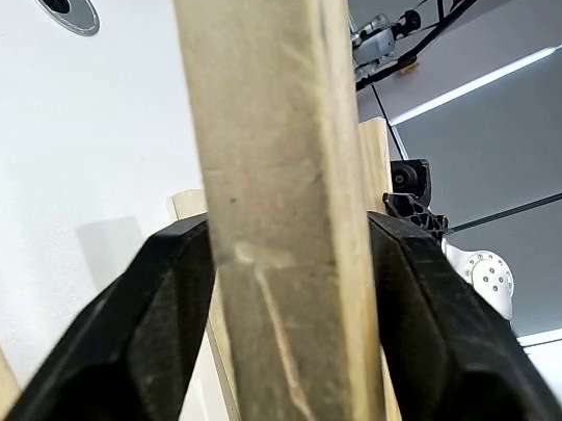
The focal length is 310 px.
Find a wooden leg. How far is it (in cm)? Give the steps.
Position in the image: (287, 122)
Opposite edges: (204, 178), (358, 161)
Apparent size = sqrt((358 - 204)**2 + (178 - 161)**2) = 155 px
Real size ~ 2.9 cm
Distance from the camera = focal length * real size / apparent size = 310 * 2.9 / 155 = 5.8 cm
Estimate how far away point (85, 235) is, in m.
0.208
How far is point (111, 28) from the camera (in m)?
0.302
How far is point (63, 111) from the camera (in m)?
0.228
